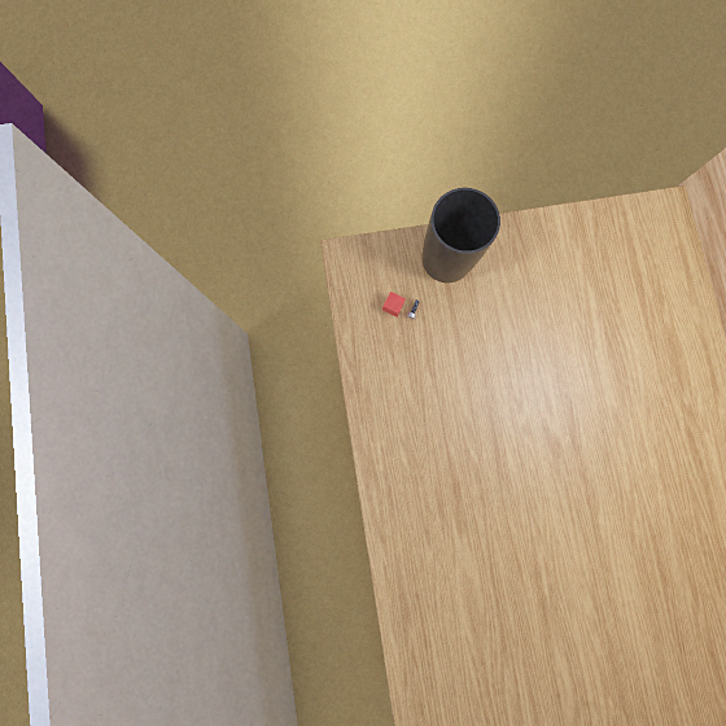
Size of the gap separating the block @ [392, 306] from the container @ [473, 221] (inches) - 3 inches
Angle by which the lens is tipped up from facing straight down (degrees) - 8°
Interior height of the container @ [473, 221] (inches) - 8 inches
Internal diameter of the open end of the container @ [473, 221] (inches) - 4 inches
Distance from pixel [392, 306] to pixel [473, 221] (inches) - 9 inches
